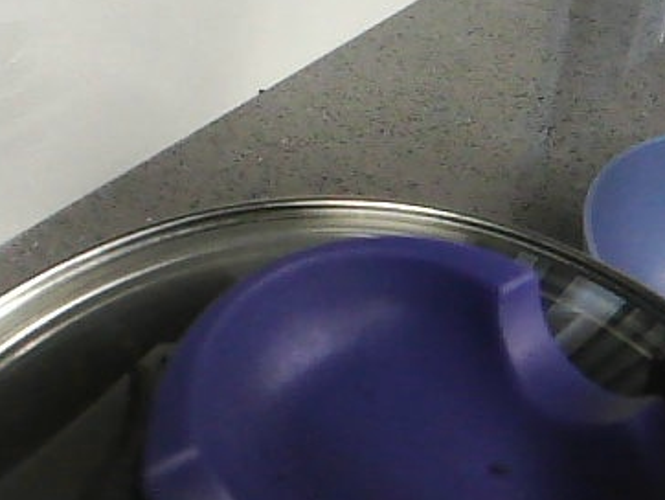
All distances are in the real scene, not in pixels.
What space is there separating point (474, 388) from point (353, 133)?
0.386m

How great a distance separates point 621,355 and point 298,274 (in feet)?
0.306

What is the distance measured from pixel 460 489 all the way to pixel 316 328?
0.078 ft

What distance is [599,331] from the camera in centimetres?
17.9

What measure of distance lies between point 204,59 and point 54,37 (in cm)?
9.3

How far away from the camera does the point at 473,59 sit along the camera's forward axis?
0.531m

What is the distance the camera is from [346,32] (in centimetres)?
54.6

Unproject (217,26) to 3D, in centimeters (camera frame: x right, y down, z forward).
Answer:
(-5.8, -11.2, 45.6)

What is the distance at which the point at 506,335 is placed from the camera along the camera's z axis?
0.101m

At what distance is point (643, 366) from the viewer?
0.174 meters

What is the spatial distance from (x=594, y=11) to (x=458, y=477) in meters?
0.537

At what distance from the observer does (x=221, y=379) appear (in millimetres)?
98

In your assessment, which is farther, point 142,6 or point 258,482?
point 142,6

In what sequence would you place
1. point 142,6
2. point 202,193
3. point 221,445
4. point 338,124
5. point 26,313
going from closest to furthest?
point 221,445 < point 26,313 < point 142,6 < point 202,193 < point 338,124

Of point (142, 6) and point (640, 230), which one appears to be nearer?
point (640, 230)

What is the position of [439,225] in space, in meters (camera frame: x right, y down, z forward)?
(0.023, -0.005, 0.190)

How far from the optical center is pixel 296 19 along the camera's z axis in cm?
50.4

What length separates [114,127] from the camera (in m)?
0.437

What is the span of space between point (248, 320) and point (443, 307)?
0.022 metres

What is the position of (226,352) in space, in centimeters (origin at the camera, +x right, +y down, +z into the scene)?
(-1.1, 1.1, 10.0)

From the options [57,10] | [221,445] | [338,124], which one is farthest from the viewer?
[338,124]

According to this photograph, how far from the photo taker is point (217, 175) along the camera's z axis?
0.451 meters
